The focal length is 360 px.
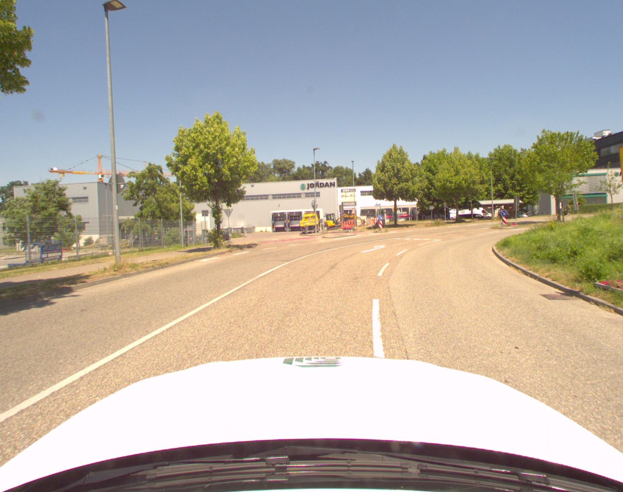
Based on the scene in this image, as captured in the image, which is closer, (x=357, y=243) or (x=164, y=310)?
(x=164, y=310)

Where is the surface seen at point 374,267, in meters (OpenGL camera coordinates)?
(2.00, -0.66, -11.47)

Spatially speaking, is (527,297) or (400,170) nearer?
(527,297)

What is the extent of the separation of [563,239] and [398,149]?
34185 millimetres

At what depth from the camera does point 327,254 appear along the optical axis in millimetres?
16558

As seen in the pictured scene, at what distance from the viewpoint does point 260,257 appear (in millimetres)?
15684

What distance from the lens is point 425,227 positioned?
40.1 m

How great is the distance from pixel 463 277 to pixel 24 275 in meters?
13.7

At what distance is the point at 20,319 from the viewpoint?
5909 millimetres

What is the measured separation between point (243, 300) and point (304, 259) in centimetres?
727

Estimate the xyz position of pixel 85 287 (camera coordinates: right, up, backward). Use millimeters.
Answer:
(-5520, -998, -8756)

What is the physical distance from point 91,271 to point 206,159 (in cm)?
864

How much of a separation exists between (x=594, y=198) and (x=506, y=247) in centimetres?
5518

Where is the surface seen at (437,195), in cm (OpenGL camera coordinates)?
(1597, 644, -4512)

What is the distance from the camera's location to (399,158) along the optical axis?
143 ft

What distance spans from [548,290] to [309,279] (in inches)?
209

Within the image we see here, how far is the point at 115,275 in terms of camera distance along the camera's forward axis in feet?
33.0

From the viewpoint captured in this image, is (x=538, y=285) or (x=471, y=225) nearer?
(x=538, y=285)

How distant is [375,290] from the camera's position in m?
7.86

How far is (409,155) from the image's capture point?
44.8m

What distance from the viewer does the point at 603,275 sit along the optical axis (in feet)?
23.2

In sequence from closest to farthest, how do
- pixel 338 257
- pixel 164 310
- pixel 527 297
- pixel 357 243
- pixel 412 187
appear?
pixel 164 310
pixel 527 297
pixel 338 257
pixel 357 243
pixel 412 187

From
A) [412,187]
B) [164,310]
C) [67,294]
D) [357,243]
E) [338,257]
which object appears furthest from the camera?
[412,187]
